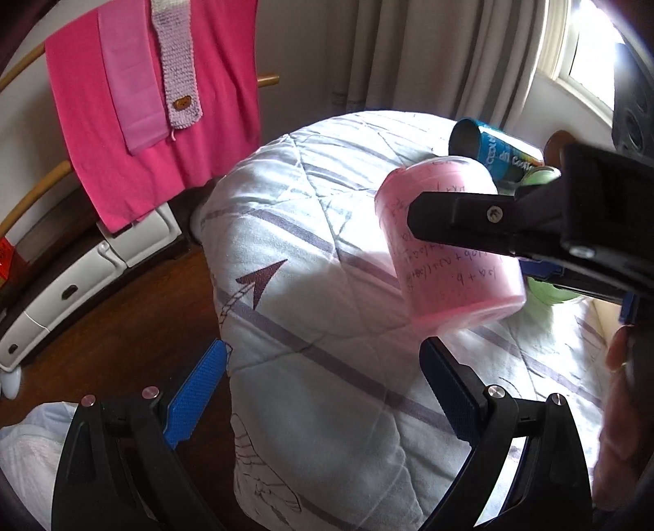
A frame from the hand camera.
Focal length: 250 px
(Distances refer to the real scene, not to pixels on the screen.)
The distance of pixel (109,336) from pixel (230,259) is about 1071 mm.
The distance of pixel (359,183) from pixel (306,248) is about 80 mm.
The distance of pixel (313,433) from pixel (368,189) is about 172 mm.
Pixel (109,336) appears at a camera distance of 756 mm.
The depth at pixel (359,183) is 194 mm.
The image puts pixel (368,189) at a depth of 191 mm.
